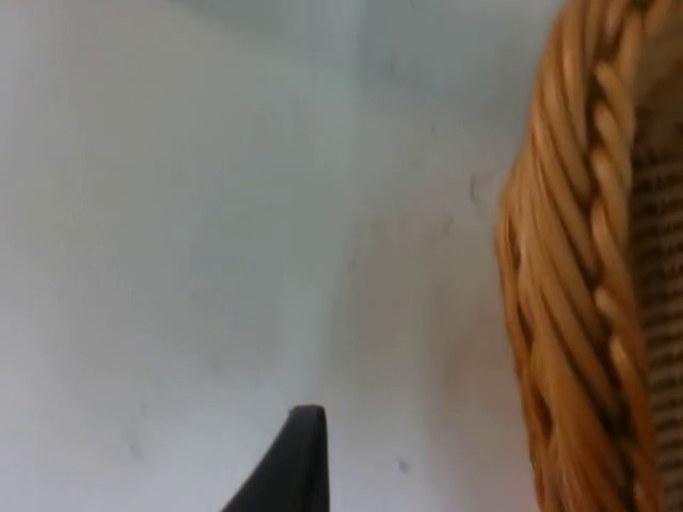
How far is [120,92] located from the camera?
142 millimetres

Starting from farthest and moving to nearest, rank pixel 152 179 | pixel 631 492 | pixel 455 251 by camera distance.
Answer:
pixel 455 251
pixel 152 179
pixel 631 492

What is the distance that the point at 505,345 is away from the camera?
0.170 meters

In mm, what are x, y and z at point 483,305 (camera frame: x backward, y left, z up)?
(-168, -36, -10)

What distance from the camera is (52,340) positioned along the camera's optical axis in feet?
0.459

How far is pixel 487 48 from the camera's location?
0.166 m

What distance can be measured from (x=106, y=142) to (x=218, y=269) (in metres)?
0.036

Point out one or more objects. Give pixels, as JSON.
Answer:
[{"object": "basket", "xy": [582, 309]}]

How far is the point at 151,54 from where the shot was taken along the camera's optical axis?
0.143 metres

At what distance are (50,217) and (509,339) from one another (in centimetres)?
10.7

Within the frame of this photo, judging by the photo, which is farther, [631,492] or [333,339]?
[333,339]

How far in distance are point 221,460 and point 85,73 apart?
9.0 cm

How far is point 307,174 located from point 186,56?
0.122 ft

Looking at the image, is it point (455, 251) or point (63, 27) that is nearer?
point (63, 27)

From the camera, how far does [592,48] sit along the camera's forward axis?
0.132m

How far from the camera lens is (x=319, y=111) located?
6.08 inches

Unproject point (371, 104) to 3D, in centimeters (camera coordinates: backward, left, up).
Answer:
(-15.8, -0.6, 3.9)

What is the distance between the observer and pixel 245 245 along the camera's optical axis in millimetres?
151
